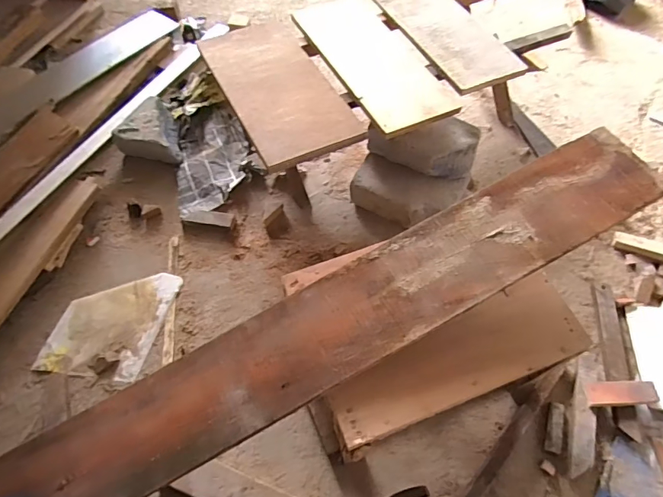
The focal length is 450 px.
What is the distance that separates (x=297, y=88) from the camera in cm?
78.6

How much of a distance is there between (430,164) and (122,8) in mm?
1083

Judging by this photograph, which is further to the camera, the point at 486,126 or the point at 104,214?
the point at 486,126

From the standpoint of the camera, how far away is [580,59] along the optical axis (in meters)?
1.158

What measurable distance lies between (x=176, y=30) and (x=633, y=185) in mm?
1105

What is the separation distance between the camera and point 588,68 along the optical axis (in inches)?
44.82

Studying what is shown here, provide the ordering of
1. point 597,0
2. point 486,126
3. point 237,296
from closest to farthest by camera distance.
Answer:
point 237,296 → point 486,126 → point 597,0

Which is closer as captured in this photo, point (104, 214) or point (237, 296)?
point (237, 296)

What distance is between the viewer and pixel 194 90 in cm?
102.7

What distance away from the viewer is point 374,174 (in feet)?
2.849

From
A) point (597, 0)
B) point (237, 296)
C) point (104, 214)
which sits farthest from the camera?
point (597, 0)

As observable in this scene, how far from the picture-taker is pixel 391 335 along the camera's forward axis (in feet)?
1.669

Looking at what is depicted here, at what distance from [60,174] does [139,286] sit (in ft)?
0.962

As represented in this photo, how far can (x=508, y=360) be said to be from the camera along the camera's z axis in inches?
20.93

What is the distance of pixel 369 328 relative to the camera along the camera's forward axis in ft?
1.689

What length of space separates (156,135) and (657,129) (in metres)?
1.112

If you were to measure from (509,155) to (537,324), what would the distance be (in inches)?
20.79

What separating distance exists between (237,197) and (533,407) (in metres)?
0.655

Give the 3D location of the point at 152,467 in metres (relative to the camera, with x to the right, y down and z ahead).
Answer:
(-0.193, 0.235, 0.480)

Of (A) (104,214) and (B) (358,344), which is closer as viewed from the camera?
(B) (358,344)

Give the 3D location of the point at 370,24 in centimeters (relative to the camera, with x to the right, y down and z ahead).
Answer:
(7.9, -45.4, 90.3)

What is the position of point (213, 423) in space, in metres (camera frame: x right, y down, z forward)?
(-0.129, 0.192, 0.489)

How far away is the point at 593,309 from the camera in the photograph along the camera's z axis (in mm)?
791
